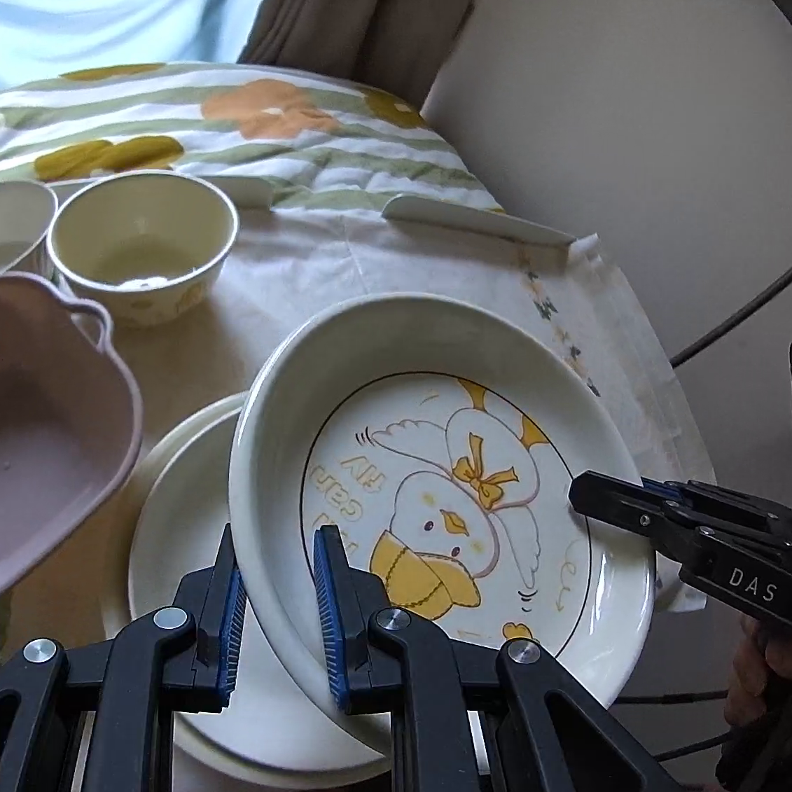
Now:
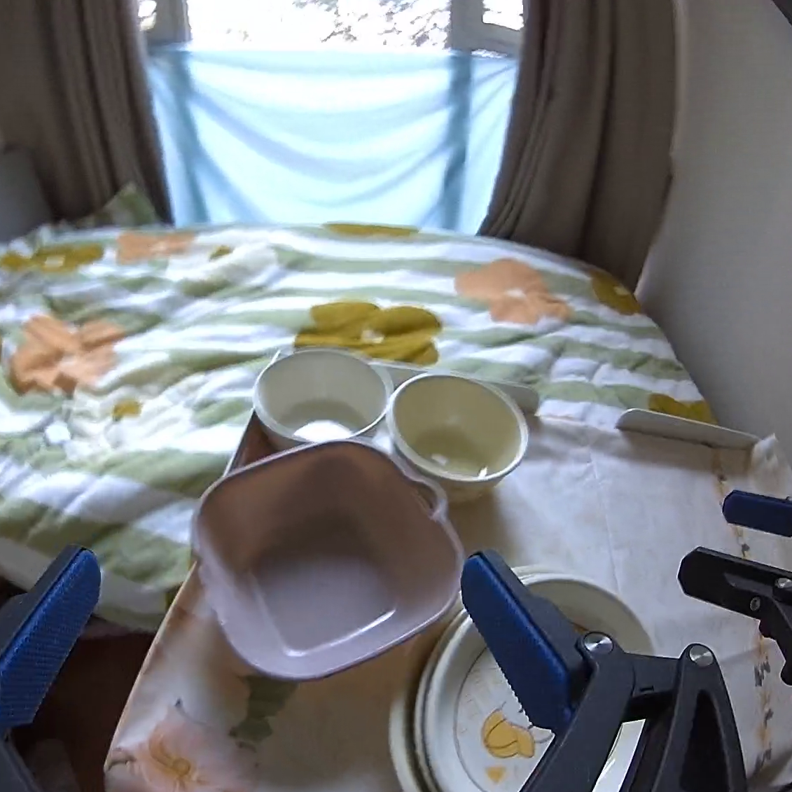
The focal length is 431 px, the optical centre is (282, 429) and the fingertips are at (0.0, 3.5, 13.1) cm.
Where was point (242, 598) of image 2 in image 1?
out of view
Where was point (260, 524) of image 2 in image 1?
out of view
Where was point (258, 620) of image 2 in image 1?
out of view
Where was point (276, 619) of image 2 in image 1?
out of view
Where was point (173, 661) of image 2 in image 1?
out of view
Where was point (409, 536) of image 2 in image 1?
[82, 377]
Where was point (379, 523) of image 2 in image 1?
[52, 371]
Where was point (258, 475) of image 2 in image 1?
out of view
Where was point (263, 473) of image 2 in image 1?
out of view
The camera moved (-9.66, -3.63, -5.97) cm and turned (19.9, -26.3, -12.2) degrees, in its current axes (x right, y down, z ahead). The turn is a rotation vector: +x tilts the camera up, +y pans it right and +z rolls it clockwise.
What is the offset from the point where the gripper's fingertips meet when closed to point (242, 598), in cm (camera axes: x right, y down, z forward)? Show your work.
Match in image 1: out of view, so can't triangulate
Depth ≈ 30.0 cm
Right of the camera ≈ -3.0 cm
Down from the camera ≈ 12.5 cm
Offset = (right, down, depth) - fingertips = (-3.0, 12.5, 30.0) - (0.0, 3.5, 13.1) = (-3.0, 9.0, 16.9) cm
Between the fingers? no
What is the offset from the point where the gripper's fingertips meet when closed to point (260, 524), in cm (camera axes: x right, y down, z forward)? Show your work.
Match in image 1: out of view, so can't triangulate
Depth ≈ 33.9 cm
Right of the camera = (x - centre x) · depth / focal length = (260 - 282) · 33.9 / 431 = -1.7 cm
Down from the camera = (y - centre y) · depth / focal length = (524 - 429) · 33.9 / 431 = 7.5 cm
Offset = (right, down, depth) - fingertips = (-1.7, 7.5, 33.9) - (0.0, 3.5, 13.1) = (-1.7, 4.0, 20.8) cm
Between the fingers? no
